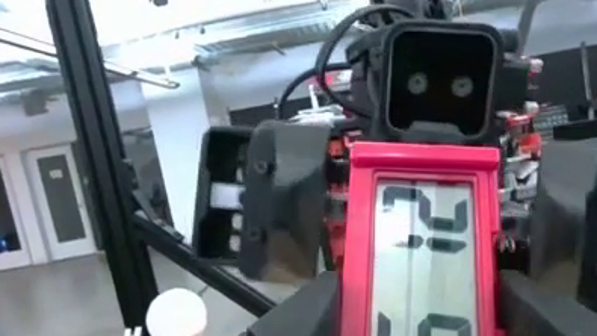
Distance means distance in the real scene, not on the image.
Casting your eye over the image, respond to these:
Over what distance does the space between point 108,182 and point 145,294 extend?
0.425 feet

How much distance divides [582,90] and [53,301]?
16.934ft

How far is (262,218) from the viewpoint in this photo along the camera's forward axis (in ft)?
0.604

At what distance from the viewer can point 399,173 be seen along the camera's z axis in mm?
110

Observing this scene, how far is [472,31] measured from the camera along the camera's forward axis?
0.620 ft

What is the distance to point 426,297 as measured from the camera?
0.099 metres

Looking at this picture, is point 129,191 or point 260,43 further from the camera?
point 260,43

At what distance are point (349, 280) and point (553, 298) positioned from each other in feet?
0.134

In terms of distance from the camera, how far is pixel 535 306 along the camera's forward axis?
79 mm

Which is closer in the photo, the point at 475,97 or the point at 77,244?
the point at 475,97

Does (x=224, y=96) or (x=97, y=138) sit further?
(x=224, y=96)

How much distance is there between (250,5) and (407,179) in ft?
14.987

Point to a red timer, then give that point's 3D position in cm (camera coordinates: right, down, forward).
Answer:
(423, 288), at (2.6, 2.5, 9.9)

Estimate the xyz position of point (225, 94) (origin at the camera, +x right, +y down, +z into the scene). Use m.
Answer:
(-0.657, -0.677, 4.804)

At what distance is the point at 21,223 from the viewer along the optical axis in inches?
193.85

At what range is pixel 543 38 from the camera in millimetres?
4385

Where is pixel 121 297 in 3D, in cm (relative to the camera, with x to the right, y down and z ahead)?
(-19.4, 14.5, 56.8)

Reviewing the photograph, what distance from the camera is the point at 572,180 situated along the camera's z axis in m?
0.155
